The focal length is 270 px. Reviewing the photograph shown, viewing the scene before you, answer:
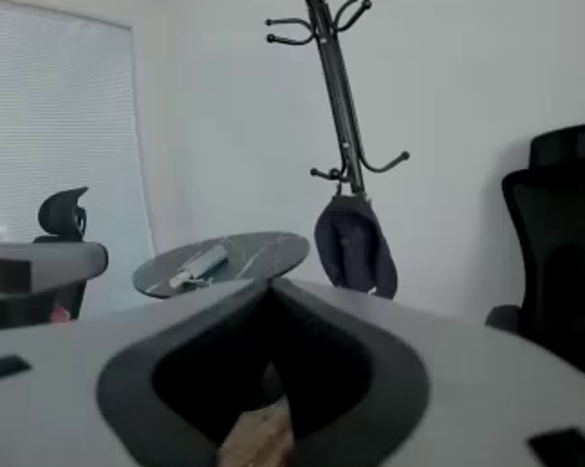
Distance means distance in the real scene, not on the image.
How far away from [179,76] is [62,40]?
0.901 meters

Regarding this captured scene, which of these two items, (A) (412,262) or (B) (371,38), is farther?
(A) (412,262)

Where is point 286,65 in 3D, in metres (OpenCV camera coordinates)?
(-0.020, -0.853, 1.219)

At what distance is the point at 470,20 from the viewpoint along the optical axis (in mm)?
752

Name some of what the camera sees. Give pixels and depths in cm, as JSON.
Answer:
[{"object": "bag", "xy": [354, 240], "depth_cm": 52.4}, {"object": "stand", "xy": [331, 31], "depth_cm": 48.6}]

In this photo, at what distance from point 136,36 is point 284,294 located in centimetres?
234.3

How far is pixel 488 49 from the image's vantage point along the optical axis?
76.7 centimetres

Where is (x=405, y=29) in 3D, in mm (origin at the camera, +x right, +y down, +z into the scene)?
(503, -807, 885)

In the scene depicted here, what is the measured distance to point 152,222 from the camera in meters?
1.849

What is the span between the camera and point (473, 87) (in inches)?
33.52

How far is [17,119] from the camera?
108.7 centimetres

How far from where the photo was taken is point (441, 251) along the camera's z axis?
1138 mm

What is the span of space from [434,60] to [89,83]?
6.760ft

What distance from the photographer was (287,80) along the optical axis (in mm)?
1243

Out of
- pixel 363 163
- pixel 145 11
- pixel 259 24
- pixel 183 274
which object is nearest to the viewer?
pixel 363 163

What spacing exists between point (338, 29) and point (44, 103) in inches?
72.86

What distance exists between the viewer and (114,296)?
5.663 feet

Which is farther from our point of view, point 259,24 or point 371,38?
point 259,24
